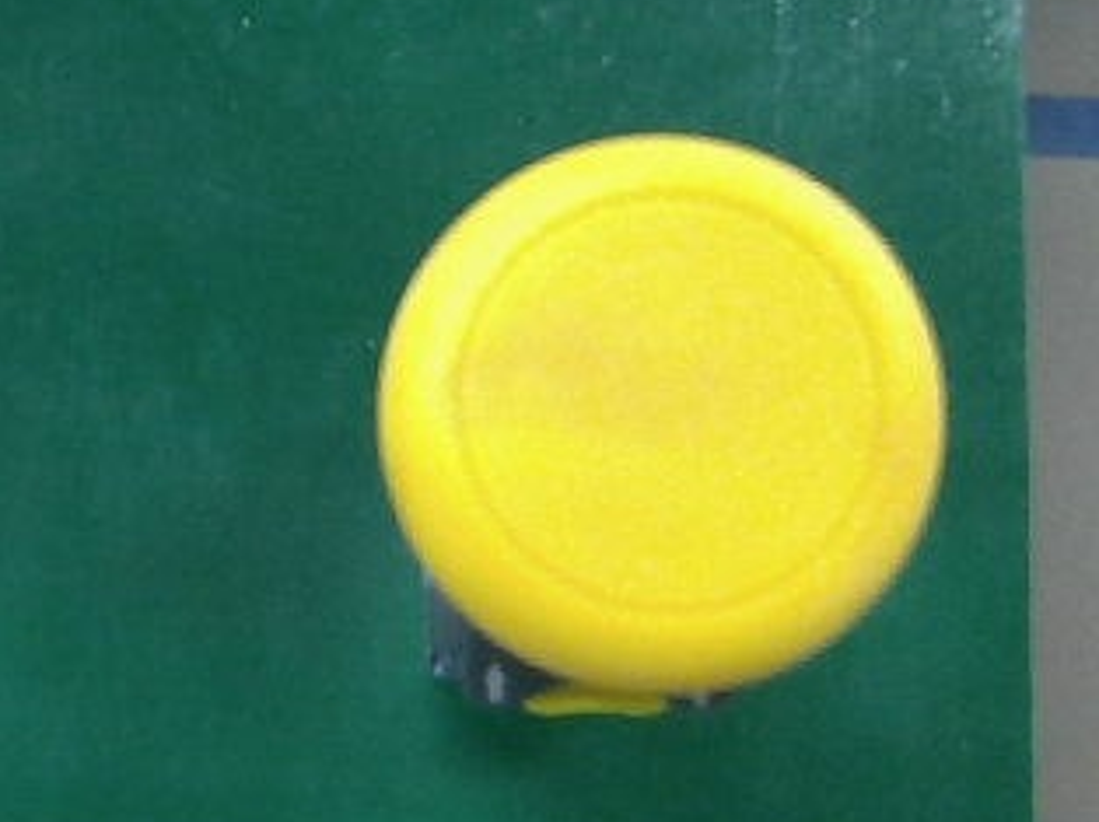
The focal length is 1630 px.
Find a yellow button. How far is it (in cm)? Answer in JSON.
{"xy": [659, 407], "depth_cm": 12.8}
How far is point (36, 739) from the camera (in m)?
0.176
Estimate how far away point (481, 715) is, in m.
0.177
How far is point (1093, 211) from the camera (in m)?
0.258
